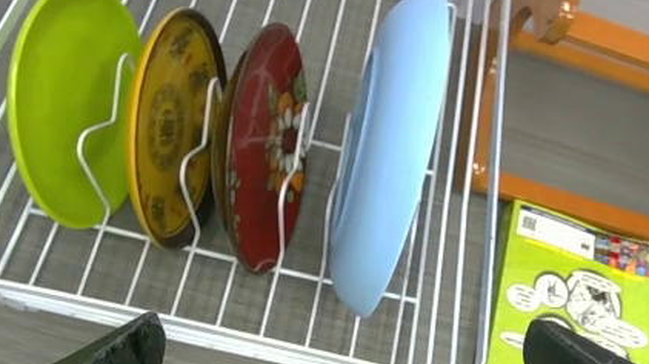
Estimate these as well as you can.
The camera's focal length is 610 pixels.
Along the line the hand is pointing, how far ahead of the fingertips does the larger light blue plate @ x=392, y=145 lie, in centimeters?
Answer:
14.3 cm
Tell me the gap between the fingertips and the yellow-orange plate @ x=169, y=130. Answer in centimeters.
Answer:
26.3 cm
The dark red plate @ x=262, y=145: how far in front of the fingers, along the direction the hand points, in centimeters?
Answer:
19.7 cm
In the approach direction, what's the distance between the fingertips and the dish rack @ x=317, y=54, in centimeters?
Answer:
38.5 cm
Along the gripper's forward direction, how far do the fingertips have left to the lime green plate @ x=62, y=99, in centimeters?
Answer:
21.0 cm
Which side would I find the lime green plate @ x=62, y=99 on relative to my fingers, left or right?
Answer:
Left
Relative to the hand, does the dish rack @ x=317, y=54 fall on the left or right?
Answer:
Left
